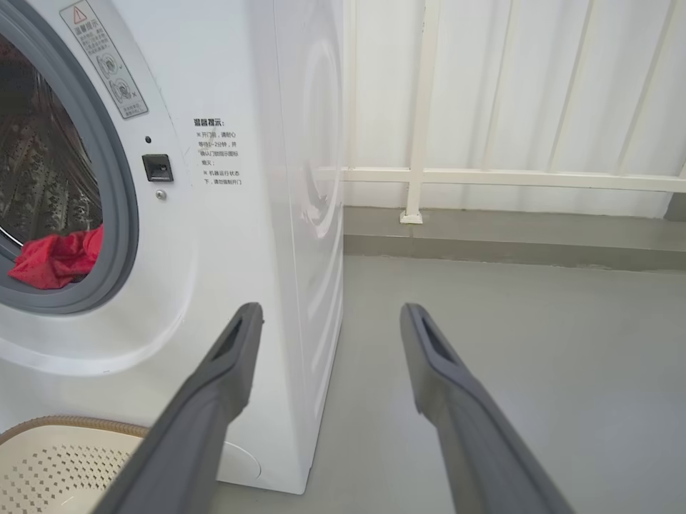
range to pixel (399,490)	497 mm
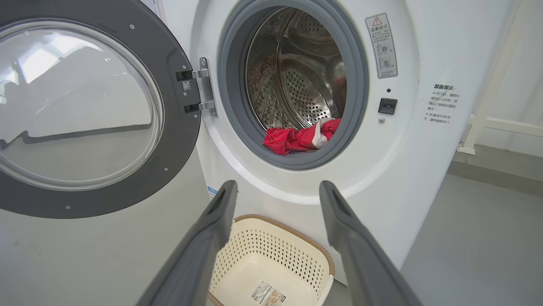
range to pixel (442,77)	239 mm
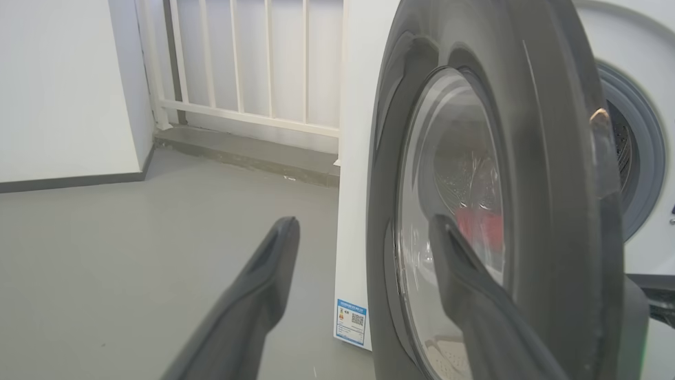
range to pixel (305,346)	766 mm
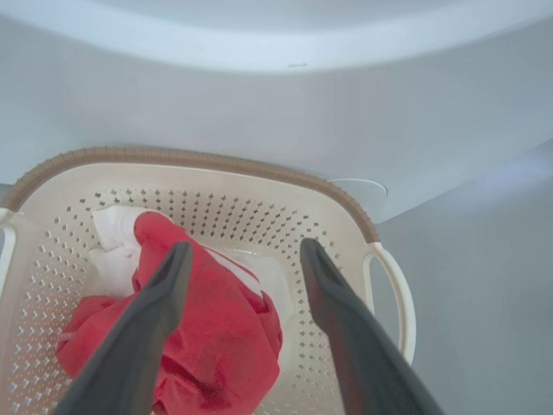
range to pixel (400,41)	168 mm
